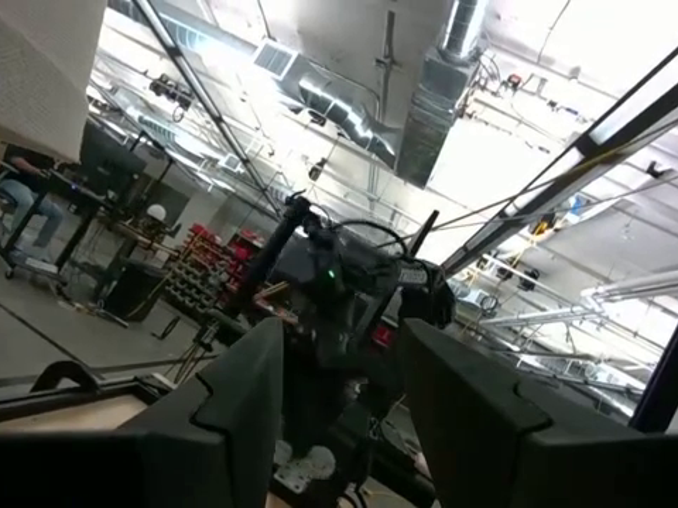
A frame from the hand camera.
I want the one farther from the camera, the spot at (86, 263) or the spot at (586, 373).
Of the spot at (86, 263) and the spot at (586, 373), the more remote from the camera is the spot at (586, 373).

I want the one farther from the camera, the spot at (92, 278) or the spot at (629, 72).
Of the spot at (92, 278) and the spot at (629, 72), the more remote from the camera is the spot at (92, 278).

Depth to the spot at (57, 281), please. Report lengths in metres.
The distance from the camera to the spot at (57, 281) is 3.78 m.

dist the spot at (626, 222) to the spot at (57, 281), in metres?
Going straight from the spot at (626, 222) to the spot at (57, 281) covers 4.67 m.

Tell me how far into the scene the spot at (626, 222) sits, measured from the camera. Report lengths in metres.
Measured from the camera, the spot at (626, 222) is 3.66 m away.

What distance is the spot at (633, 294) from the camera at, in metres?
The picture puts the spot at (633, 294) at a depth of 3.96 m.

